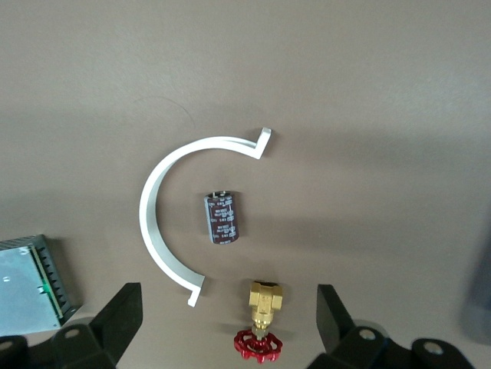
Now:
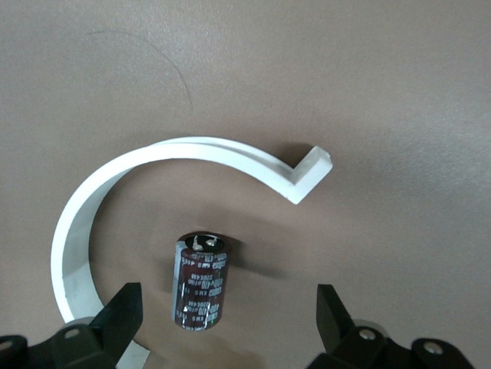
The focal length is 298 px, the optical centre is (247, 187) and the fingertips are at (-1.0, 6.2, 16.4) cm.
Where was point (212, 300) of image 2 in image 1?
[230, 224]
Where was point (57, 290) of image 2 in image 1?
[146, 242]
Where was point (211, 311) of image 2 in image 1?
[231, 230]
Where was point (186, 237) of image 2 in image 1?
[208, 194]
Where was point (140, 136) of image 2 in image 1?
[171, 147]
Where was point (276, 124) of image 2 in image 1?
[241, 121]
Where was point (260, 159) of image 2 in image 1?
[236, 141]
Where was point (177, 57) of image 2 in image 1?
[181, 101]
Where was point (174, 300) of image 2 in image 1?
[210, 229]
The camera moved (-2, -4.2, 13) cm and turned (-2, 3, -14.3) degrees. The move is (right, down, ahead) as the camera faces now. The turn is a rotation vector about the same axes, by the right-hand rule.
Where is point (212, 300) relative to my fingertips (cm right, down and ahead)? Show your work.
In image 1: (230, 224)
Lens distortion: small
Without the rotation = (230, 224) rotated by (2, -3, 14.3) degrees = (207, 206)
Parallax in y = 206 - 300 = -94 px
Pixels from centre = 206 - 187 = 19 px
Depth = (focal length × move down - pixels from centre × move ahead) / parallax = (298 × (-4.2) - 19 × 13) / (-94) = (-1251.6 - 247) / (-94) = -1498.6 / (-94) = 15.9 cm
Right of the camera = (x - centre x) × depth / focal length = (212 - 247) × 15.9 / 298 = -1.9 cm
Down from the camera = (y - centre y) × depth / focal length = (300 - 187) × 15.9 / 298 = 6.0 cm
From the fingertips = (right, down, depth) - fingertips = (-1.9, 6.0, 15.9) - (-1.0, 6.2, 16.4) = (-0.9, -0.2, -0.5) cm
Between the fingers? yes
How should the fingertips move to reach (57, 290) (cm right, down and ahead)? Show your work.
In image 1: (146, 242)
Lens distortion: small
Without the rotation = (146, 242) rotated by (2, -3, 14.3) degrees = (119, 203)
Parallax in y = 203 - 290 = -87 px
Pixels from centre = 203 - 187 = 16 px
Depth = (focal length × move down - pixels from centre × move ahead) / parallax = (298 × (-4.2) - 16 × 13) / (-87) = (-1251.6 - 208) / (-87) = -1459.6 / (-87) = 16.8 cm
Right of the camera ≈ -10.9 cm
Down from the camera ≈ 5.8 cm
From the fingertips = (right, down, depth) - fingertips = (-10.9, 5.8, 16.8) - (-1.0, 6.2, 16.4) = (-9.9, -0.4, 0.4) cm
Between the fingers? no
